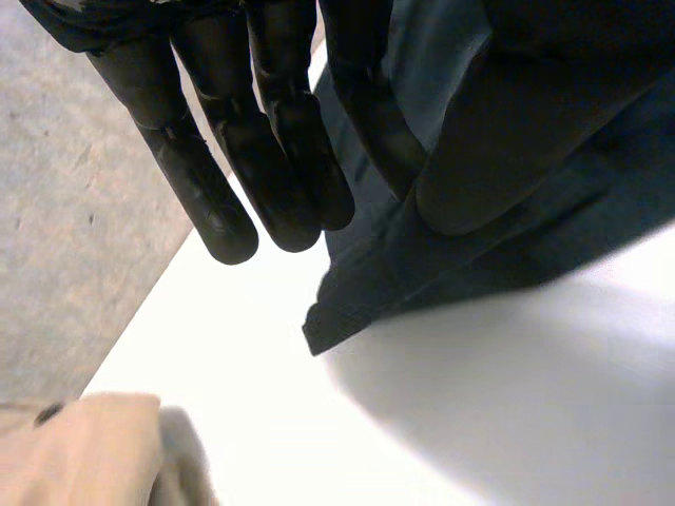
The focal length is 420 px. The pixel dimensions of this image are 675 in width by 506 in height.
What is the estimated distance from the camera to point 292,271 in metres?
0.273

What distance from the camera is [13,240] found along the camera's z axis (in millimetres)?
427

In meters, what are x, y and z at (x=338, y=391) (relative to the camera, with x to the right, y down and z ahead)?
(0.000, 0.059, 0.179)

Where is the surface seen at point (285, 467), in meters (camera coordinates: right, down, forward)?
(-0.023, 0.090, 0.176)

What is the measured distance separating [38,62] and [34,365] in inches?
12.65

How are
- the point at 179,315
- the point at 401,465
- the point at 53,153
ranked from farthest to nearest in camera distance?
the point at 53,153, the point at 179,315, the point at 401,465

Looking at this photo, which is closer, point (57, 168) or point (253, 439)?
point (253, 439)

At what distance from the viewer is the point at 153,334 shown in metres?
0.406

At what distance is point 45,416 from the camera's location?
0.256 m

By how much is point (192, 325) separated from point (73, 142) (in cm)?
26.7

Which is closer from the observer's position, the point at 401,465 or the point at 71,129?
the point at 401,465

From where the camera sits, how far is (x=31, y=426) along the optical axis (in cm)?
25.5

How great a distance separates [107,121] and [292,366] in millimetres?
403

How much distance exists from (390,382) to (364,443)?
25mm

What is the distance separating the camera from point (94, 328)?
1.568ft

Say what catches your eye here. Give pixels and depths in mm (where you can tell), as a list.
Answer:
- shorts [443,265]
- beige garment [85,454]: 204 mm

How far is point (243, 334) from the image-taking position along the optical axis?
0.271 metres

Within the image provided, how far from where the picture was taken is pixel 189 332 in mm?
340
